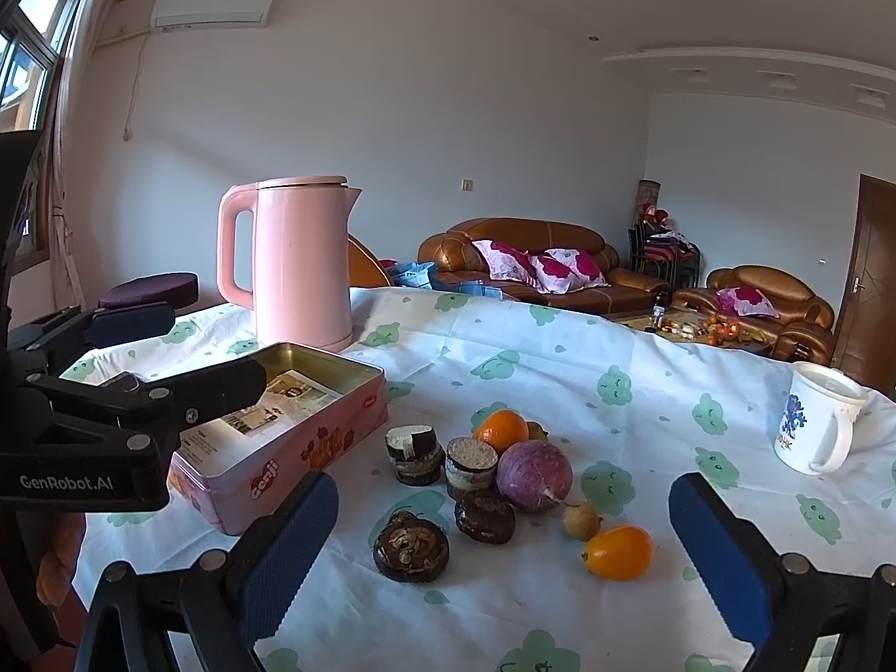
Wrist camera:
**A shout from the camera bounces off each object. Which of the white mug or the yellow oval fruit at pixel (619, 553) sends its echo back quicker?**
The yellow oval fruit

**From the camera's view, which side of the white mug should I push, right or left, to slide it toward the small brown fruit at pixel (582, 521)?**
Right

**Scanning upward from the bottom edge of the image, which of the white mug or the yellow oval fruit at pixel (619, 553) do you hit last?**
The white mug

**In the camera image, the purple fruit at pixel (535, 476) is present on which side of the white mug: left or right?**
Left

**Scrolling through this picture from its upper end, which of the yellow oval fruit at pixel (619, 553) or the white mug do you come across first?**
The white mug

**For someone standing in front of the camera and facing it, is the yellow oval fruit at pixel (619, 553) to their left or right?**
Left

